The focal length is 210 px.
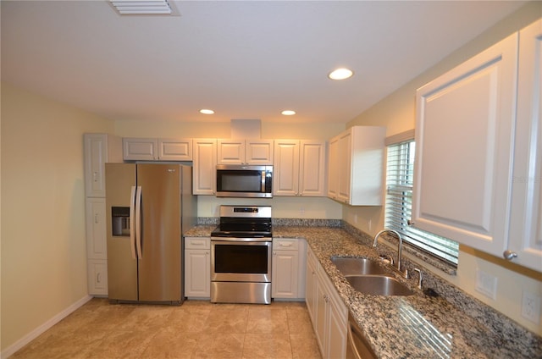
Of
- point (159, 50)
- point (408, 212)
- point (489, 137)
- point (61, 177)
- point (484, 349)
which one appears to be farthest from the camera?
point (61, 177)

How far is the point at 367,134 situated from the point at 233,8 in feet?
5.16

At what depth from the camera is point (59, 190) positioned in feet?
7.77

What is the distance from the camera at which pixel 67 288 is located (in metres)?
2.46

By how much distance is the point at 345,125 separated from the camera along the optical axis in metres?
3.17

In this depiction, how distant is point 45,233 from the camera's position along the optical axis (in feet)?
7.25

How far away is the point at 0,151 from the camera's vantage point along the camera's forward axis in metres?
1.83

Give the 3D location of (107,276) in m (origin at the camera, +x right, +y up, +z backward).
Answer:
(-2.12, -1.26, -2.73)

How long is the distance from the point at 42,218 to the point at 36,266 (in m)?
0.48

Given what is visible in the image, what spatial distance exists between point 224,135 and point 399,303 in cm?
283

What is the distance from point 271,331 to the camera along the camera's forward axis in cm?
223

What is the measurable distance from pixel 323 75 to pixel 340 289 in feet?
5.09

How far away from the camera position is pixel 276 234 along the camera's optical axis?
275 cm

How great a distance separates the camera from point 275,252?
2.72 m

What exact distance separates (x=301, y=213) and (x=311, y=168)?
741mm

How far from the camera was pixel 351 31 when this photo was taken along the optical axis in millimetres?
1133

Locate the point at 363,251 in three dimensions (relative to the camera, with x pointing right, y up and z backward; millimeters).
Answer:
(943, -728, -2143)

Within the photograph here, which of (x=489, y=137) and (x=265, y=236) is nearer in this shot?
(x=489, y=137)

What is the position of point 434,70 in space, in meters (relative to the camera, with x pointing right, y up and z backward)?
(1.12, 0.74, -1.44)

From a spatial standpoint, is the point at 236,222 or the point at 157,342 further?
the point at 236,222

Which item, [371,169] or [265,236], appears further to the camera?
[265,236]

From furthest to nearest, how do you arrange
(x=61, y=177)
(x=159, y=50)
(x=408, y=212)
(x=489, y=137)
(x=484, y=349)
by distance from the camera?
(x=61, y=177) → (x=408, y=212) → (x=159, y=50) → (x=484, y=349) → (x=489, y=137)

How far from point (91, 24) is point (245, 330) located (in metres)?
2.77
